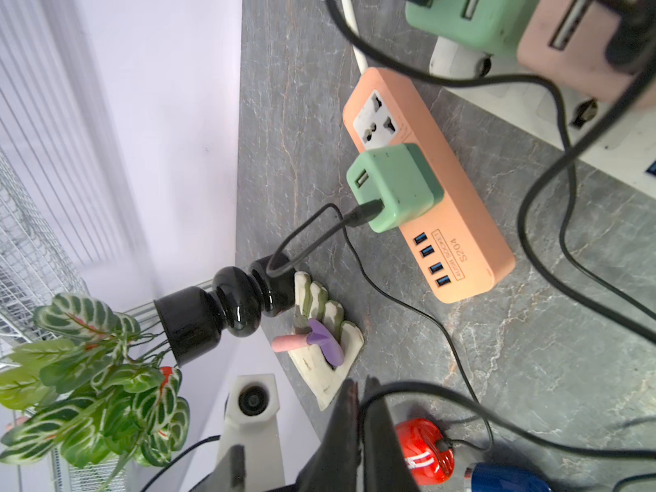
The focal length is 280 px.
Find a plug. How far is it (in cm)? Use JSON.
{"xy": [392, 176], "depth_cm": 14.8}
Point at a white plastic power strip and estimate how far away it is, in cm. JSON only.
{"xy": [640, 144], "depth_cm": 10.4}
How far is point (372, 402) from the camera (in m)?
0.079
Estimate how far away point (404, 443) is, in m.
0.284
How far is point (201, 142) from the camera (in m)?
0.485
